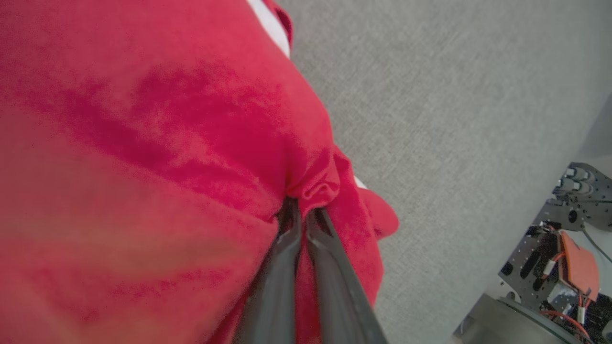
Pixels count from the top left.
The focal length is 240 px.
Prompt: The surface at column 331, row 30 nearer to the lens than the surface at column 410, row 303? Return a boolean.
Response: true

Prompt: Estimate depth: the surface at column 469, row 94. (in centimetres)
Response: 13.8

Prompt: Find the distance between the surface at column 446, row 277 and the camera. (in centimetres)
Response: 15.1

